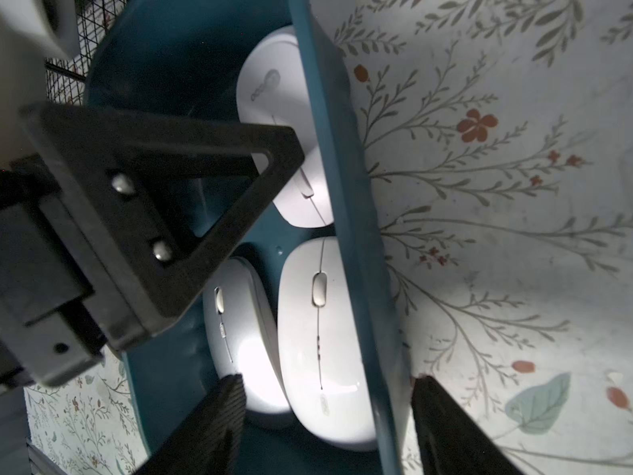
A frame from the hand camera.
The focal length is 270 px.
camera-to-white mouse at (322,366) distance ... 13.6 cm
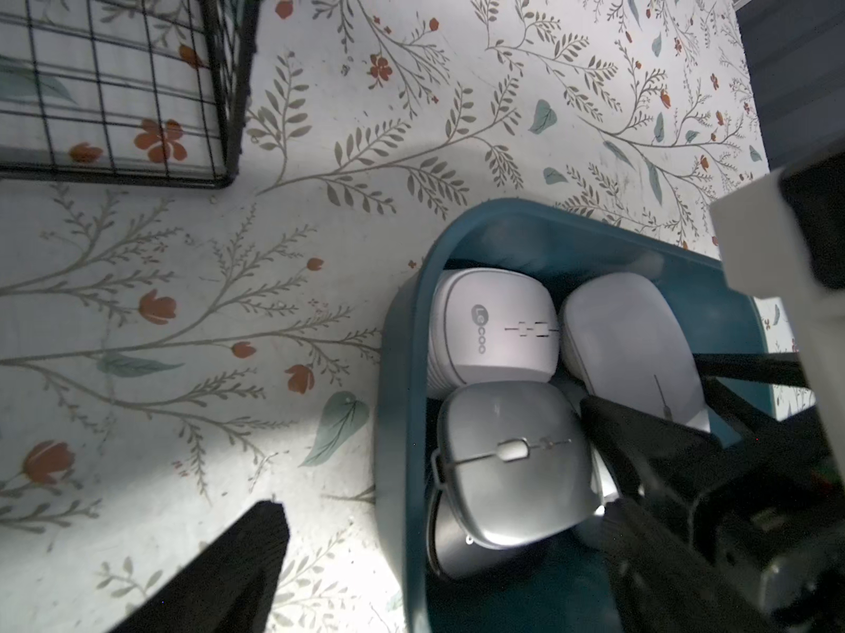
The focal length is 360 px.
camera-to-dark teal storage box at (522,236) distance ... 15.3 cm
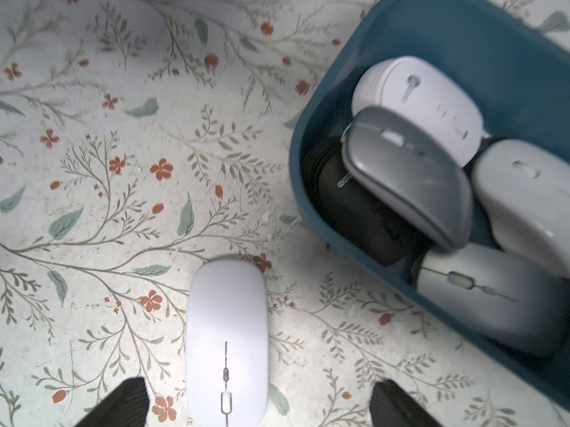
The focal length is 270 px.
camera-to-dark teal storage box at (546,102) distance ... 18.1 cm
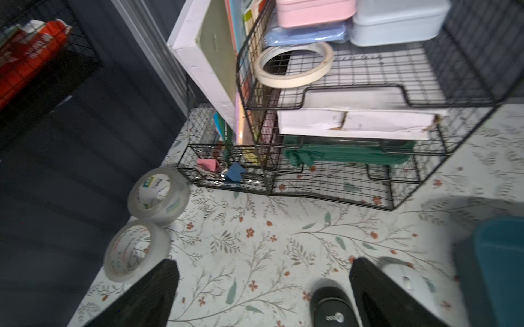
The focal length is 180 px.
camera-to-tape roll at (275,81) distance ... 20.3 cm
